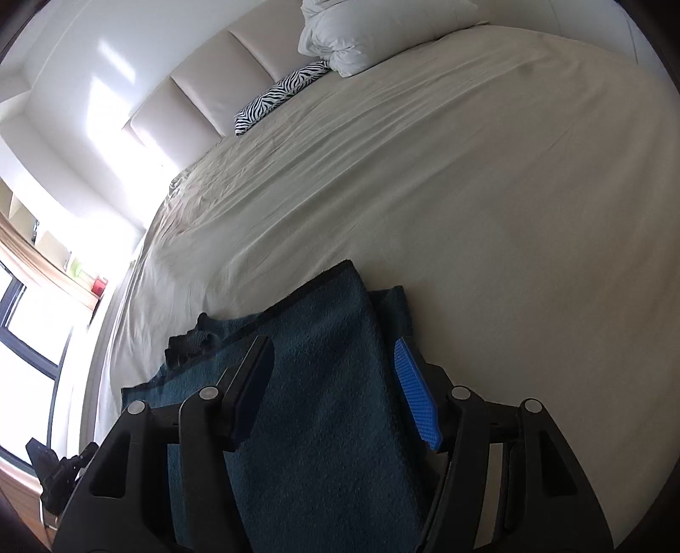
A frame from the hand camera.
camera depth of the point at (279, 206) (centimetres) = 36.2
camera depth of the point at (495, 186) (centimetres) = 18.6
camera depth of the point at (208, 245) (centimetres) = 44.6
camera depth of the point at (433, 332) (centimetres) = 16.2
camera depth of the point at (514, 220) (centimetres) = 16.5
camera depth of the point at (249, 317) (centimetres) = 26.0
